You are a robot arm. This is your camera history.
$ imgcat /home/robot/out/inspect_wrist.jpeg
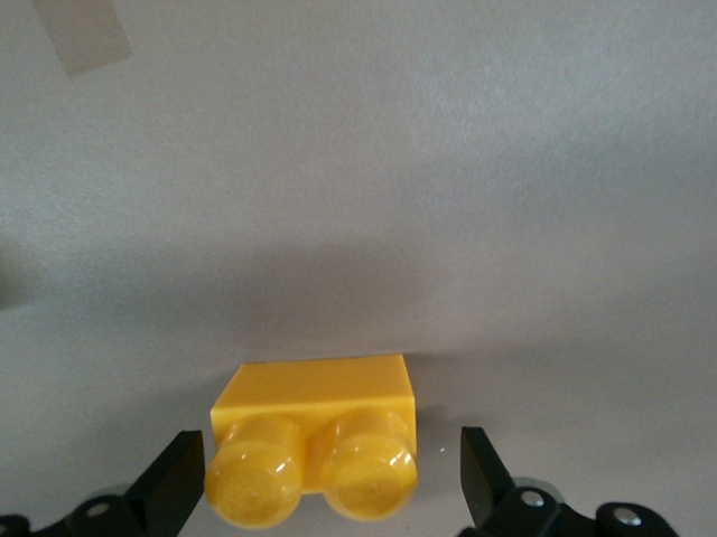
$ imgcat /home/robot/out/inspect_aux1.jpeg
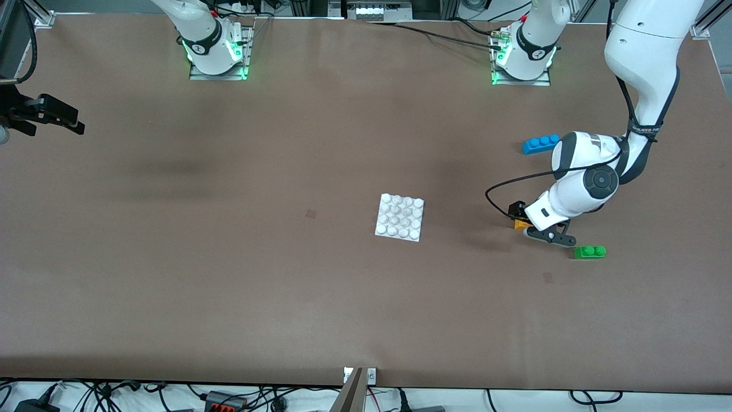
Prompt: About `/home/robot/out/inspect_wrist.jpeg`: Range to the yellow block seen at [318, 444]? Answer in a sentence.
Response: The estimated depth of the yellow block seen at [318, 444] from the camera is 13.1 centimeters.

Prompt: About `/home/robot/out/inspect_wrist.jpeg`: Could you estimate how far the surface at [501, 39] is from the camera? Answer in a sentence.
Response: The z-distance from the camera to the surface at [501, 39] is 14.9 centimeters.

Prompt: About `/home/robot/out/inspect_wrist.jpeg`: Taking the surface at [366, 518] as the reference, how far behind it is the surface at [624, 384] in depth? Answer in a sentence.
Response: Subtracting the depth of the surface at [366, 518] from that of the surface at [624, 384] gives 5.2 centimeters.

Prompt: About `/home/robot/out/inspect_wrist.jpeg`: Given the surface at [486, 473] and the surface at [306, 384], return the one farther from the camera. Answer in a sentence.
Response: Comparing how far the surface at [486, 473] and the surface at [306, 384] are from the camera, the farther is the surface at [306, 384].

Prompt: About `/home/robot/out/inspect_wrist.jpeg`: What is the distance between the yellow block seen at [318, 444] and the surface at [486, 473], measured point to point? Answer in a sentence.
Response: The surface at [486, 473] lies at a distance from the yellow block seen at [318, 444] of about 4.9 centimeters.

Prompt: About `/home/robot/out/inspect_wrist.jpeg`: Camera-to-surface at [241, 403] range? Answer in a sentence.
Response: The surface at [241, 403] appears at a camera distance of 13.5 centimeters.

